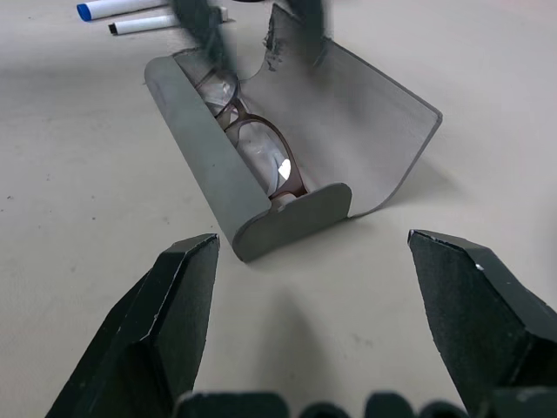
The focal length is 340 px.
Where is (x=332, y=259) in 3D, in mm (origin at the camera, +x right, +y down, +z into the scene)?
(26, 22, 152)

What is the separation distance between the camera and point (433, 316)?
87 millimetres

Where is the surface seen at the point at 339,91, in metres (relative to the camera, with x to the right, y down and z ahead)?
(0.035, -0.063, 0.184)

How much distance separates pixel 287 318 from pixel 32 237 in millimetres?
117

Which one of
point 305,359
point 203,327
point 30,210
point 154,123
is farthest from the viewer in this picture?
point 154,123

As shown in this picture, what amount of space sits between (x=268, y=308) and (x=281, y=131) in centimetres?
11.1

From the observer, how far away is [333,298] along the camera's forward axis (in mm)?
138

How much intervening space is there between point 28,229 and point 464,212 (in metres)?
0.21

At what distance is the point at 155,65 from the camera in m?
0.21

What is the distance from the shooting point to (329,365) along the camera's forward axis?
12.0 cm

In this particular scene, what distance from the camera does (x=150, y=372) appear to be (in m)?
0.06

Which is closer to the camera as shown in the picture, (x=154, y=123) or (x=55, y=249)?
(x=55, y=249)

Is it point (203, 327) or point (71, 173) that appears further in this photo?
point (71, 173)

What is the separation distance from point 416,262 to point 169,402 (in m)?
0.07

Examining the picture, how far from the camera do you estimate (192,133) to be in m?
0.17

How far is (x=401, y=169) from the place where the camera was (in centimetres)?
16.1

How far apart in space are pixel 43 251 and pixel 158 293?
11.0 cm

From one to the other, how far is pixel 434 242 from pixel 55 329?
0.13 metres

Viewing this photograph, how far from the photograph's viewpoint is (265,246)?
5.86 inches

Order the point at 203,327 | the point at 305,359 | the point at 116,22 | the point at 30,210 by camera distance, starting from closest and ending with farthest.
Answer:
the point at 203,327 < the point at 305,359 < the point at 30,210 < the point at 116,22

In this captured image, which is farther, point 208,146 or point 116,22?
point 116,22

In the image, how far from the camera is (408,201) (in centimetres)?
17.4

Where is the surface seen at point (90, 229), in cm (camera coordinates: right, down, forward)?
(-8.4, 1.0, 15.6)
